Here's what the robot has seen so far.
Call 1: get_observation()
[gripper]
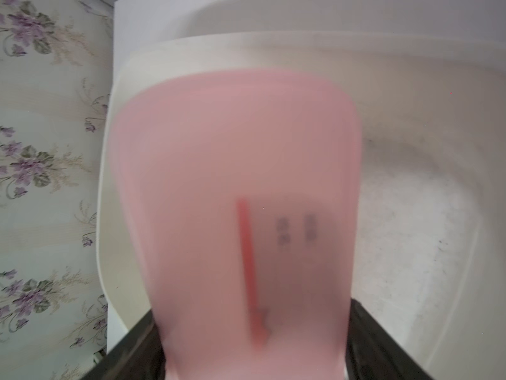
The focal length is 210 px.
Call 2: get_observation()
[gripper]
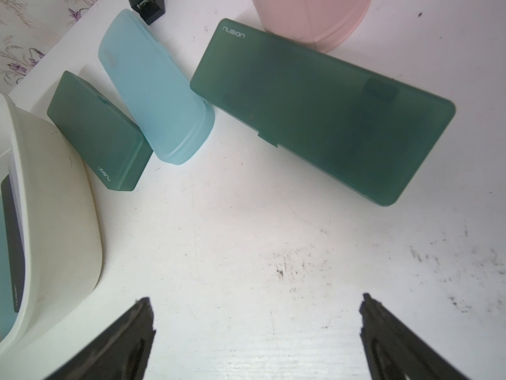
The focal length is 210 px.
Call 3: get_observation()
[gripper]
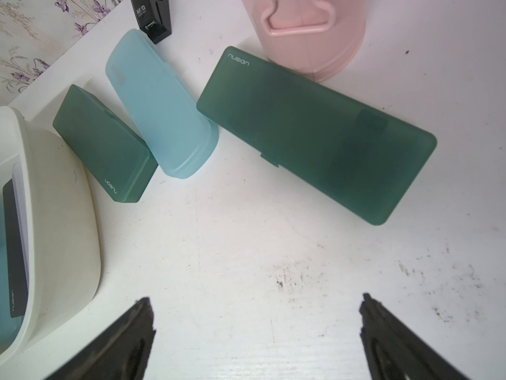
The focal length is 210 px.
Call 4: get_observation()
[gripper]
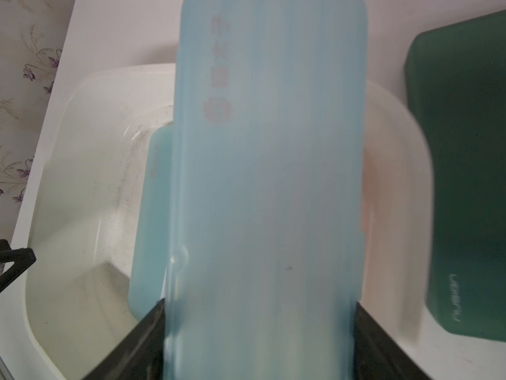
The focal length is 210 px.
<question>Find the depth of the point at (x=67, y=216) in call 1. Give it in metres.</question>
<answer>0.437 meters</answer>
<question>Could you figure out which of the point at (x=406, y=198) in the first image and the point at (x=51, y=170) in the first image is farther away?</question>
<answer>the point at (x=51, y=170) in the first image</answer>
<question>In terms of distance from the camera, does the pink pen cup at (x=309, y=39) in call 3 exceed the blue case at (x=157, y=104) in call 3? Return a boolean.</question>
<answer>false</answer>
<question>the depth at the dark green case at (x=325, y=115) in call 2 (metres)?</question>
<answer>0.151 meters</answer>
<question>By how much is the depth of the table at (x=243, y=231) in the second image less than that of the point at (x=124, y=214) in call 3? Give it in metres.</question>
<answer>0.077 meters</answer>
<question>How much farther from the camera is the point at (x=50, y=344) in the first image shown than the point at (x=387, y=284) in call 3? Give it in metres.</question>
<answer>0.283 meters</answer>
